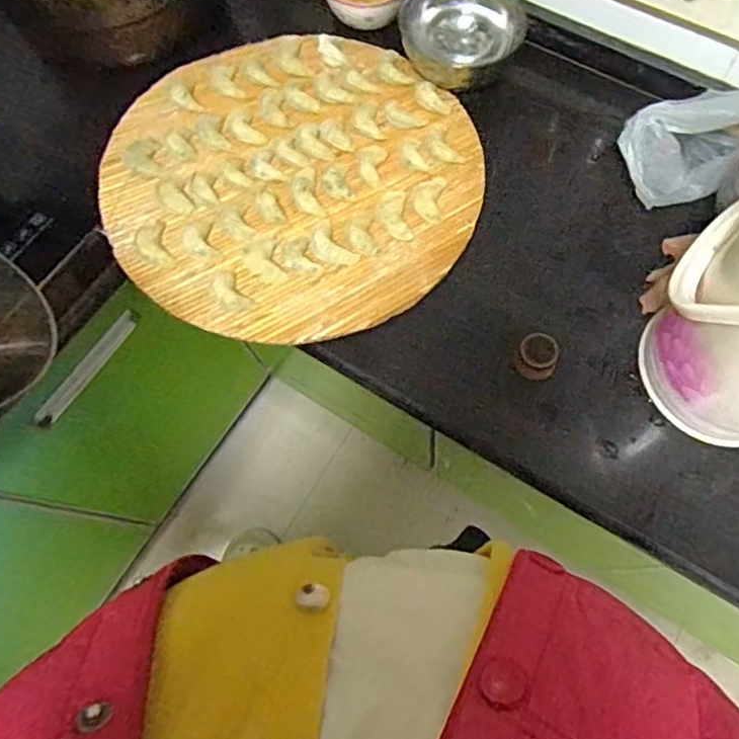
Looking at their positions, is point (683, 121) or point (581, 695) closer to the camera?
point (581, 695)

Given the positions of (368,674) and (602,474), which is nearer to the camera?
(368,674)

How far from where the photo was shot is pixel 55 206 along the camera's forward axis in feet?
3.160

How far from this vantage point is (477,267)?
0.670 metres

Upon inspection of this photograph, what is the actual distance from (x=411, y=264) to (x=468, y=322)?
9.0 cm

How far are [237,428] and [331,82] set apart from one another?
0.852 m

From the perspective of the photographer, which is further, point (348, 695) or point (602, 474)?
point (602, 474)

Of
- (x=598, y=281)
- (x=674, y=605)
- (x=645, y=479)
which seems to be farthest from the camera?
(x=674, y=605)

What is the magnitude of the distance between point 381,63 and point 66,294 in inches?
18.12

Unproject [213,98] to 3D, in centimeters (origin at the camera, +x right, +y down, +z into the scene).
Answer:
(-19.1, -34.2, 75.5)

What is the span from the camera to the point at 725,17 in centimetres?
65.2

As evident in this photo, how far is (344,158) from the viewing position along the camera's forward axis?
28.15 inches

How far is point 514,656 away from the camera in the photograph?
0.807 feet

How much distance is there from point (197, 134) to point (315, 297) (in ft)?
0.850

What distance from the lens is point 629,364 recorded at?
0.635 m

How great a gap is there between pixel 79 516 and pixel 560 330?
67.3cm

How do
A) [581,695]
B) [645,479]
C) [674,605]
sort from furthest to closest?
1. [674,605]
2. [645,479]
3. [581,695]

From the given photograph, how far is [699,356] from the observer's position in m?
0.513

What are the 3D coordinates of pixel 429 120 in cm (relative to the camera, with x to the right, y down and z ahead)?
(7.6, -31.3, 72.7)

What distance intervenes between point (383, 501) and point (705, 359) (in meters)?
0.891

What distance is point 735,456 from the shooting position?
0.597 meters

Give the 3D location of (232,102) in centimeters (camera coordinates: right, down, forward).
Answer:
(-16.7, -33.7, 75.3)

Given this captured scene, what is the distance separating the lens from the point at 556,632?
10.06 inches
